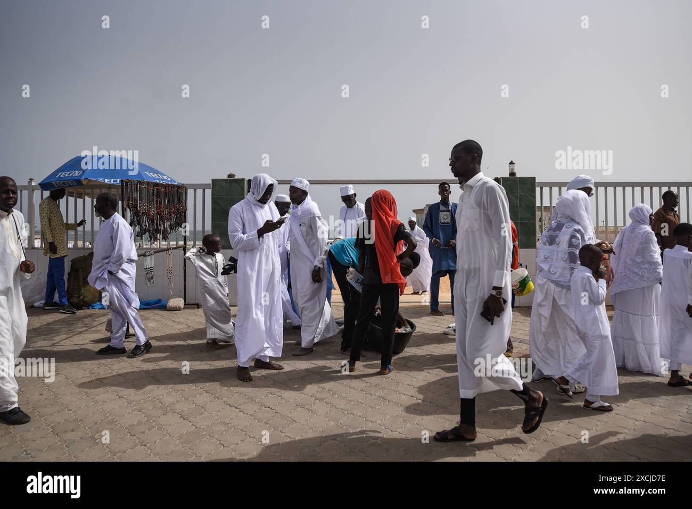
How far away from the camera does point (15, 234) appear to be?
4027 millimetres

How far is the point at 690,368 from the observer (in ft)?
16.9

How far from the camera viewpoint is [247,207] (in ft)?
16.6

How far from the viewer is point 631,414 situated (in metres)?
3.78

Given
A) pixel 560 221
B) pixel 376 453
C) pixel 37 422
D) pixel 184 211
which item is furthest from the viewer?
pixel 184 211

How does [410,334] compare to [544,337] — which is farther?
[410,334]

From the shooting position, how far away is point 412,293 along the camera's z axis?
41.8 ft

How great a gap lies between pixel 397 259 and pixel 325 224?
5.15 feet

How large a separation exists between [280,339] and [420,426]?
85.2 inches

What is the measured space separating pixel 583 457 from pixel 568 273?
1767 mm

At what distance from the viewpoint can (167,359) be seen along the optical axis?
561cm

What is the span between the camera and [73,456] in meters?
3.11

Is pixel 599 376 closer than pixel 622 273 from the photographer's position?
Yes

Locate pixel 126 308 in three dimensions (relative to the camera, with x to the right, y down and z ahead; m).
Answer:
(-2.74, 0.68, 5.72)

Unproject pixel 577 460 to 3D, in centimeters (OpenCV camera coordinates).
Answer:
(150, 134, 296)

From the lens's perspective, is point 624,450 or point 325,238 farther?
point 325,238

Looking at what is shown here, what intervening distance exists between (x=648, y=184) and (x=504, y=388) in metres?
8.54

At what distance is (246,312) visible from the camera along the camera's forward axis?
4.84m

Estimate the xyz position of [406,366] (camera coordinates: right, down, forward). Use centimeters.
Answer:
(71, 129, 529)

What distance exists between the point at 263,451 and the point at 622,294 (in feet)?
13.9

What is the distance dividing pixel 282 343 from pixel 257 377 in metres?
0.62

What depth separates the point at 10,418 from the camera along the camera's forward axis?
3.64 meters

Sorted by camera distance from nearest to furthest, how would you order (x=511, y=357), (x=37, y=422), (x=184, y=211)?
(x=37, y=422)
(x=511, y=357)
(x=184, y=211)
